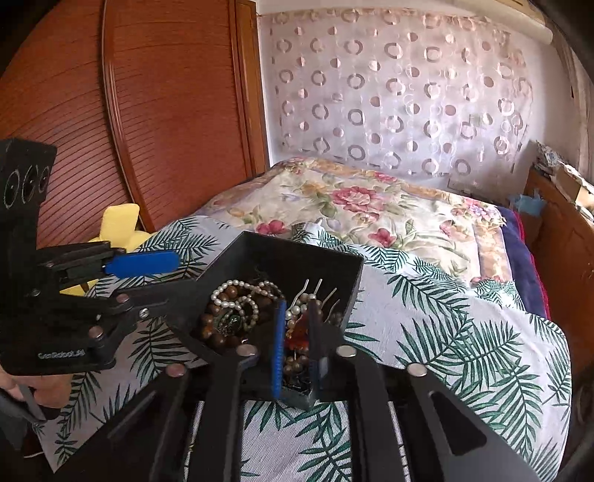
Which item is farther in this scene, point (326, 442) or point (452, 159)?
point (452, 159)

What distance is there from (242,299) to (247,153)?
1.206 m

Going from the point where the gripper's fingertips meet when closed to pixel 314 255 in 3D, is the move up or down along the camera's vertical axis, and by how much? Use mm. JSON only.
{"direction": "up", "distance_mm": 31}

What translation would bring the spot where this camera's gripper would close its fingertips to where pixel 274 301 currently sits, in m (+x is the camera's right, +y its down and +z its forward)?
(-0.021, 0.012, 0.082)

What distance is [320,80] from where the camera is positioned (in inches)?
60.61

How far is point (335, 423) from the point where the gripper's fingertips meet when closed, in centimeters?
9.9

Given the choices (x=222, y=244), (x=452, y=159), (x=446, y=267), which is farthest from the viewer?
(x=452, y=159)

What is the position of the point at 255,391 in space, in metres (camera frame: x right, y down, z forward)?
(-0.013, 0.047, 0.064)

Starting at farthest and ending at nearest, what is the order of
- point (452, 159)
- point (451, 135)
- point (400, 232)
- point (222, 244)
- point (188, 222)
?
point (452, 159)
point (451, 135)
point (400, 232)
point (188, 222)
point (222, 244)

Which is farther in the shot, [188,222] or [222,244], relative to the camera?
[188,222]

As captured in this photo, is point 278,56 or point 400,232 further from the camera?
point 278,56

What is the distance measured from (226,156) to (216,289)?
1.067 meters

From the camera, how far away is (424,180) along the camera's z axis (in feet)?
5.436

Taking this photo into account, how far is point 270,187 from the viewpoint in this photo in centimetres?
104.3

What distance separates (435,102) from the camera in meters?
1.226

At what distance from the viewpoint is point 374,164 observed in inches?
71.32

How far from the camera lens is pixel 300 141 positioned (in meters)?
2.002

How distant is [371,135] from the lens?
1666mm

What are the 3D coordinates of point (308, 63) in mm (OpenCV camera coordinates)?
(104, -1604, 1476)

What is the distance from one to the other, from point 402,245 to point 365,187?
1.618 ft

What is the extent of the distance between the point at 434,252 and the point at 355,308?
62.3 centimetres

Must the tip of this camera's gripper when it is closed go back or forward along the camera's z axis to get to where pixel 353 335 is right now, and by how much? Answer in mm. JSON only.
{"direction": "forward", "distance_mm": 66}

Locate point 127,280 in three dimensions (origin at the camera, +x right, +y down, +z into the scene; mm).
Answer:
(-254, 45, 273)

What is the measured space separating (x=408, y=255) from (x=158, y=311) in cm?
68.1

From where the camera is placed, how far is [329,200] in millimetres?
991

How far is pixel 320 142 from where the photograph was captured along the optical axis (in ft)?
6.301

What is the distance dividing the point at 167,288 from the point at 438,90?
6.471ft
